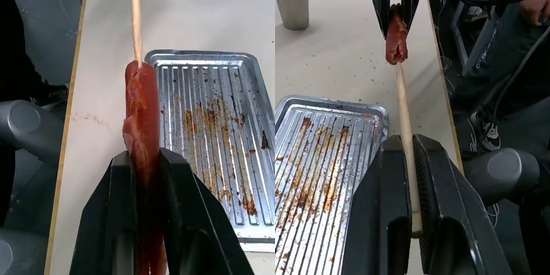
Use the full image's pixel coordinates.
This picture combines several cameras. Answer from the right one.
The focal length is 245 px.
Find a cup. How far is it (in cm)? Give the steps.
Location: (292, 2)
Edge pixels: (277, 4), (308, 3)
Size in the image = √((308 − 277)² + (4 − 3)²) = 31 px
Real size ≈ 4.9 cm
Depth = focal length × real size ÷ size in the image = 245 × 4.9 ÷ 31 = 38.7 cm
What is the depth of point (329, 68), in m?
0.374
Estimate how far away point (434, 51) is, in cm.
43.6
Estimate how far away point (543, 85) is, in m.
0.961
